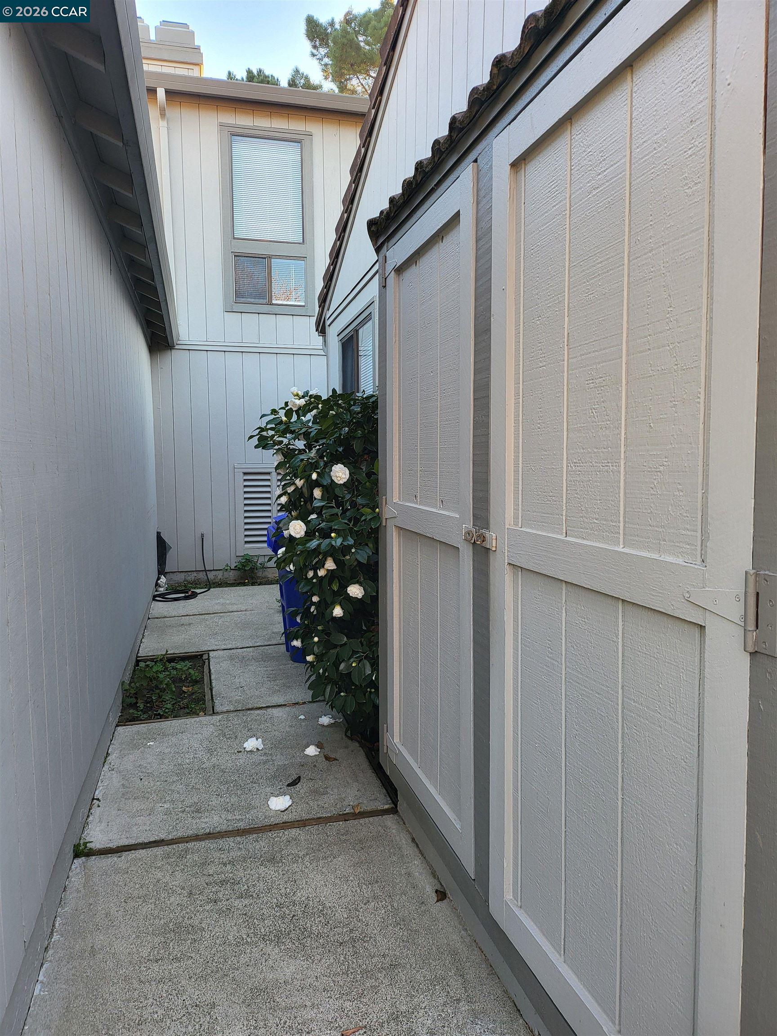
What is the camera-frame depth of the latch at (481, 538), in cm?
185.6
